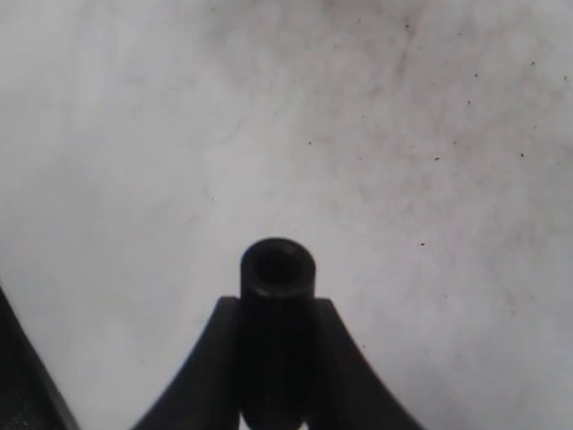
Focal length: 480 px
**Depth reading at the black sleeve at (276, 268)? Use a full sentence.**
Looking through the camera, the black sleeve at (276, 268) is about 10.5 centimeters away.

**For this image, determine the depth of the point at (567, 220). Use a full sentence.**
From where the picture was taken, the point at (567, 220) is about 22.2 centimeters away.

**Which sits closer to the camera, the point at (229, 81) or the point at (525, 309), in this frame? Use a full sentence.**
Of the two, the point at (229, 81) and the point at (525, 309), the one nearest the camera is the point at (525, 309).

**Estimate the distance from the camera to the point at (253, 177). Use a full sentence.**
The estimated depth of the point at (253, 177) from the camera is 26.1 centimeters.

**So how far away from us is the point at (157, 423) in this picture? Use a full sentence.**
The distance from the camera to the point at (157, 423) is 7.2 centimeters.

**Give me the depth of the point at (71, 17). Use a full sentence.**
Judging by eye, the point at (71, 17) is 29.1 centimeters from the camera.

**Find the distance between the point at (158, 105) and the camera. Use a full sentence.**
The point at (158, 105) lies at roughly 27.2 centimeters from the camera.

